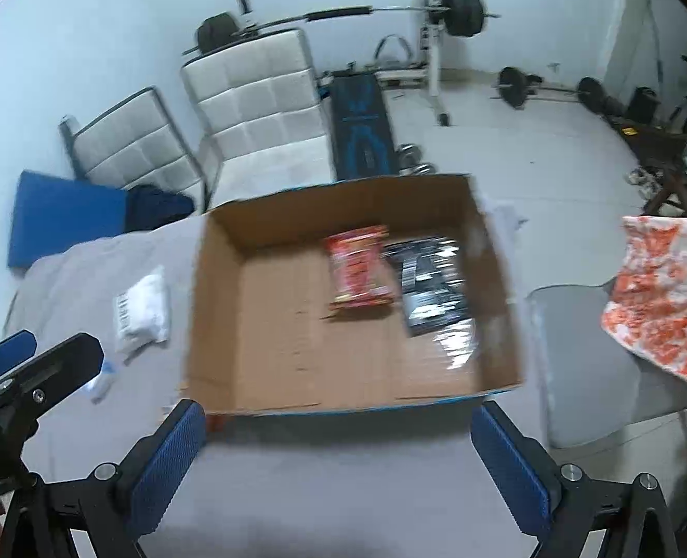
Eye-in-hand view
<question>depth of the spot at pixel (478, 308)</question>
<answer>37.2cm</answer>
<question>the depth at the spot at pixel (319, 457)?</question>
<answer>32.9cm</answer>
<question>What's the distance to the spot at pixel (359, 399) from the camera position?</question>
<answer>35.8cm</answer>
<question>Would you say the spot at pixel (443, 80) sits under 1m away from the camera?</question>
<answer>No</answer>
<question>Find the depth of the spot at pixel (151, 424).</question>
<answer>36.7cm</answer>
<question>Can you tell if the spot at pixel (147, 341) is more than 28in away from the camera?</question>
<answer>No</answer>
